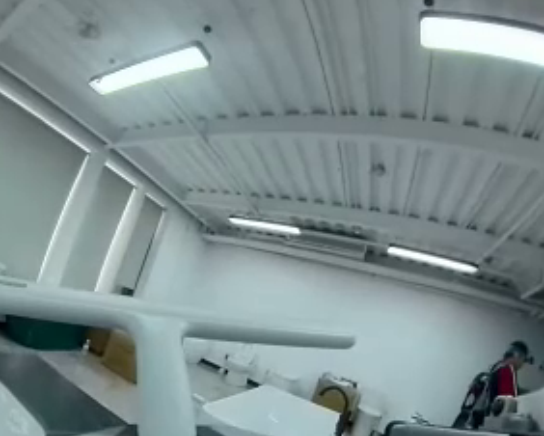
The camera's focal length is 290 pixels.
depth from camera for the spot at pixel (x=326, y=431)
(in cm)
173.5 cm
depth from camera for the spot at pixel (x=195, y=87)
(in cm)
264.5 cm
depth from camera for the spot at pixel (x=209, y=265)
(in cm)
563.0 cm
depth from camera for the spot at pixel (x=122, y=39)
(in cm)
212.8 cm
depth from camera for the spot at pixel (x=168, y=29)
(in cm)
203.7 cm
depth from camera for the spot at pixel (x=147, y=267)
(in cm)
447.9 cm
